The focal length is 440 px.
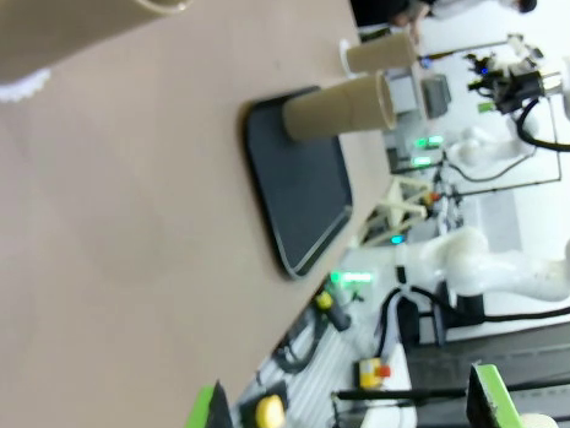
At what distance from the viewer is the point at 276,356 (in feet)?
2.804

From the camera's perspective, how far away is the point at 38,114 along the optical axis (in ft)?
1.000

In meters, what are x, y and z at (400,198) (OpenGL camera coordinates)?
(0.589, 0.083, -2.237)

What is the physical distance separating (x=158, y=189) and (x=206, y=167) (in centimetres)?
8.5

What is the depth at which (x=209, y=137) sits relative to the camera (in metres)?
0.504

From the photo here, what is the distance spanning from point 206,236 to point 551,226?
3.282 m

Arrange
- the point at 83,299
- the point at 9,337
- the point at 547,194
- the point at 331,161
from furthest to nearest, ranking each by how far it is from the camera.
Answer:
the point at 547,194
the point at 331,161
the point at 83,299
the point at 9,337

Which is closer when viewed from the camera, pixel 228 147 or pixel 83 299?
pixel 83 299

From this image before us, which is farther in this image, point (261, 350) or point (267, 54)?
point (267, 54)

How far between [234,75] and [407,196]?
1.957 meters

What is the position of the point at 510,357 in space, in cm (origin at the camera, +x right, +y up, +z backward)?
(210.0, -134.4, -366.5)

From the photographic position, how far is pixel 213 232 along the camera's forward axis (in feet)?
1.623

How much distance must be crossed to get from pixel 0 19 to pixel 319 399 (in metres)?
0.992

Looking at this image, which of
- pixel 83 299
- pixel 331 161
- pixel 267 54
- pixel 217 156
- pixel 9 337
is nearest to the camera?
pixel 9 337

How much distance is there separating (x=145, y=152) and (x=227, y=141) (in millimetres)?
146

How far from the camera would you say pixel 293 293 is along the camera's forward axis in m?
0.641

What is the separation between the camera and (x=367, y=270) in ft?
3.771

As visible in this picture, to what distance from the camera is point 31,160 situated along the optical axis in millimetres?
296

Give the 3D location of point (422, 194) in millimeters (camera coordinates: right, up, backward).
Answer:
(752, 110, -2374)

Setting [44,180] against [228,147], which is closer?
[44,180]

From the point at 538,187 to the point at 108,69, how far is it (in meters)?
3.328

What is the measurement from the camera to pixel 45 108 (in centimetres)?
31.1

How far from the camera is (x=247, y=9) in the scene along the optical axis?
0.616m
